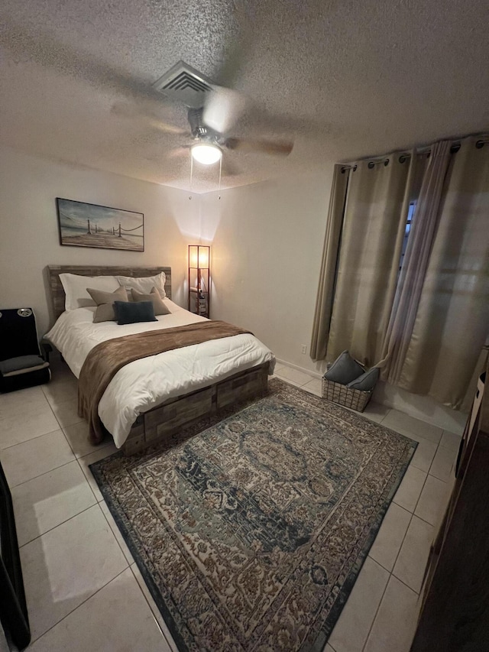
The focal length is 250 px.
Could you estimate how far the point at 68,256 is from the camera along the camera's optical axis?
315cm

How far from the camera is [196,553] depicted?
127cm

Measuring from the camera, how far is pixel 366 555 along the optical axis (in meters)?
1.31

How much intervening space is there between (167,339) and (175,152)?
185cm

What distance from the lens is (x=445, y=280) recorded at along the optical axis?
210 centimetres

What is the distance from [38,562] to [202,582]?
78 centimetres

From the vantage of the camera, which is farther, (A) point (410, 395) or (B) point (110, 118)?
(A) point (410, 395)

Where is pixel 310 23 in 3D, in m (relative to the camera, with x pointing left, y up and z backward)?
(-0.28, 1.26, -1.06)

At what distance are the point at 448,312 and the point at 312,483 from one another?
1.76m

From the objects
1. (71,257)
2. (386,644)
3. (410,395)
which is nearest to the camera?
(386,644)

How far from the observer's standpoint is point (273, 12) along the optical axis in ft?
3.34

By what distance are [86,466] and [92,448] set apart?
0.18 m

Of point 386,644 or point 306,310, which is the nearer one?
point 386,644

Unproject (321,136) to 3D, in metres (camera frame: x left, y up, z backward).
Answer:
(-0.61, 1.50, -2.02)

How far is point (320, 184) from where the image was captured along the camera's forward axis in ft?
9.31

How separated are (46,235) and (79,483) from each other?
9.05 ft

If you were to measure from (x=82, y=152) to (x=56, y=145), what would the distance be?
215mm

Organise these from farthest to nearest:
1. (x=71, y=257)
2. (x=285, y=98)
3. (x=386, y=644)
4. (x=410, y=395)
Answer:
1. (x=71, y=257)
2. (x=410, y=395)
3. (x=285, y=98)
4. (x=386, y=644)

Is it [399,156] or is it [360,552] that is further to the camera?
[399,156]

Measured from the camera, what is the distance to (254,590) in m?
1.14

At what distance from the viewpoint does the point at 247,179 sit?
3.27 m

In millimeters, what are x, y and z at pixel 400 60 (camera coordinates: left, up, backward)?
(-749, 1270, -1220)

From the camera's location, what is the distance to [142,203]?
362 cm
